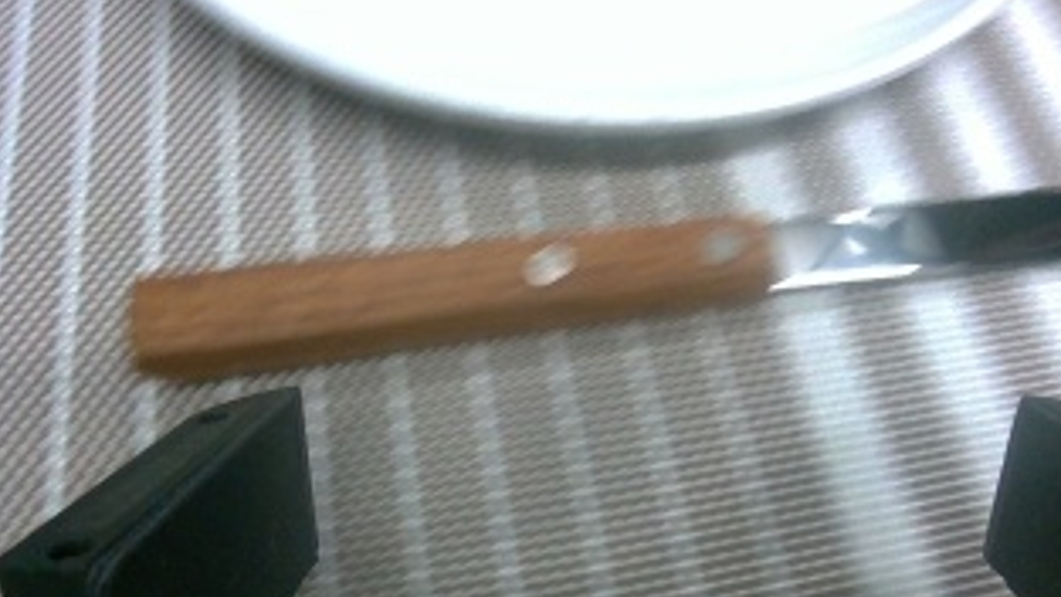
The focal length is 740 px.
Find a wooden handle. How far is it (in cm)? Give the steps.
Pixel: (442, 296)
Opposite edges: (134, 332), (767, 261)
Size in pixels = sqrt((767 - 134)^2 + (332 - 261)^2) = 637 px
Actual size ≈ 9.5 cm
Distance from the camera = focal length * actual size / size in pixels = 740 * 9.5 / 637 = 11.0 cm
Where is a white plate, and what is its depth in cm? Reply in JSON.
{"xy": [594, 55], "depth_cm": 14.0}
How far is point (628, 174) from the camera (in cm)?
13.4
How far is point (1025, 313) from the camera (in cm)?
12.7
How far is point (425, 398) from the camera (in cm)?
11.6
